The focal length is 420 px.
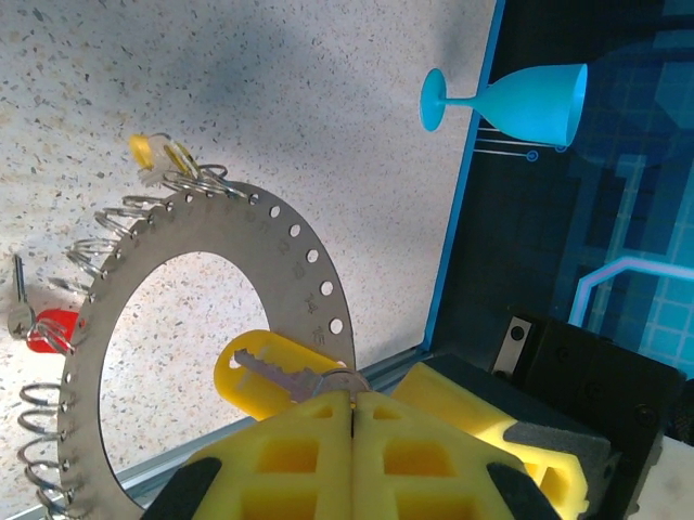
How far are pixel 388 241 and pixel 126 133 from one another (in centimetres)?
34.0

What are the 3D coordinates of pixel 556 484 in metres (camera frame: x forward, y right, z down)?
(0.116, 0.058, 0.062)

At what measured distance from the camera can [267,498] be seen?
0.193ft

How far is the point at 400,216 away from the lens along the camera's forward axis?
53.0 cm

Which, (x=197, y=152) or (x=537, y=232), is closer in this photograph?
(x=197, y=152)

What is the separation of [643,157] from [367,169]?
43.4 cm

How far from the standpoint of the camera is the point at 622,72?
0.610 meters

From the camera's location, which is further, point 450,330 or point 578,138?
point 450,330

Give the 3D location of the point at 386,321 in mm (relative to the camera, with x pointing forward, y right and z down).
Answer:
(567, 53, 83)

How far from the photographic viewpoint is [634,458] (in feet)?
0.410

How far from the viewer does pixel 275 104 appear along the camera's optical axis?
316 millimetres

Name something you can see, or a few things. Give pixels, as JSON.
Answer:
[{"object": "yellow-headed key", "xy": [255, 368]}, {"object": "keyring", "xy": [298, 271]}]

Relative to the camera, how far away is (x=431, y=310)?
2.325 ft

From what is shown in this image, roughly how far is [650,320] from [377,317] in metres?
0.392

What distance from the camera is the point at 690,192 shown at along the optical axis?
1.862 ft

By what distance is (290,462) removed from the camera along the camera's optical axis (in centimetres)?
7.2

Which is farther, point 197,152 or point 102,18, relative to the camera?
point 197,152

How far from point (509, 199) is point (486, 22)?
0.272 metres
